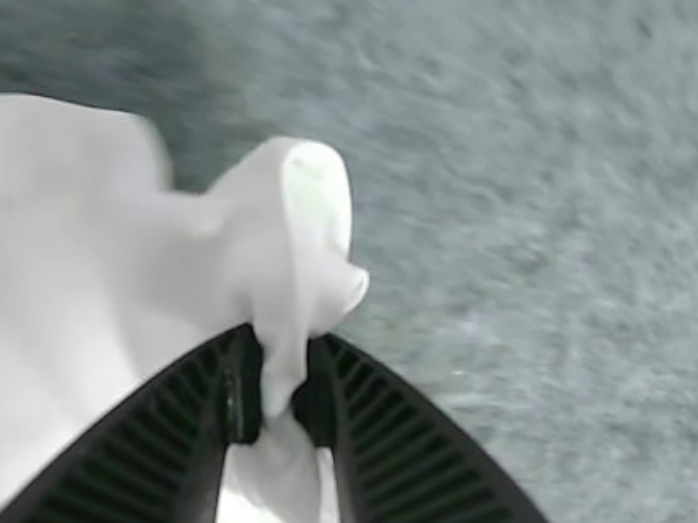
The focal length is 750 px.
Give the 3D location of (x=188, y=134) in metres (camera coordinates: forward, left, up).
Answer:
(0.181, 0.039, 0.031)

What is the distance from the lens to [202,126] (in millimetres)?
181

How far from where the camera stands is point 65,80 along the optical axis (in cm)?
18.0

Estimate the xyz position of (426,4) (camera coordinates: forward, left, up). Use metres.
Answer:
(0.175, -0.019, 0.061)

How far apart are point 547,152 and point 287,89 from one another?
0.210ft

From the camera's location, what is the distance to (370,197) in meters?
0.18

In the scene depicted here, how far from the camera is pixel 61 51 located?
179mm

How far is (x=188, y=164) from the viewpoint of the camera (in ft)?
0.59

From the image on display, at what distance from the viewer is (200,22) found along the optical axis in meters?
0.18

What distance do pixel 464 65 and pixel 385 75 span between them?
1.9cm

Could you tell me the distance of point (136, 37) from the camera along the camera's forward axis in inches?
7.01

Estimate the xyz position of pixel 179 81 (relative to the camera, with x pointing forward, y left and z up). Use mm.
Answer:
(179, 41, 44)

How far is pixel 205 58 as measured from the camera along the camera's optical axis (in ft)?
0.58

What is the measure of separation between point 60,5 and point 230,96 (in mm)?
46

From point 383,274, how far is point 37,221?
79 mm

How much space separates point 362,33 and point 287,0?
2.0cm

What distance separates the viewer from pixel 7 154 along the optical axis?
0.15 metres
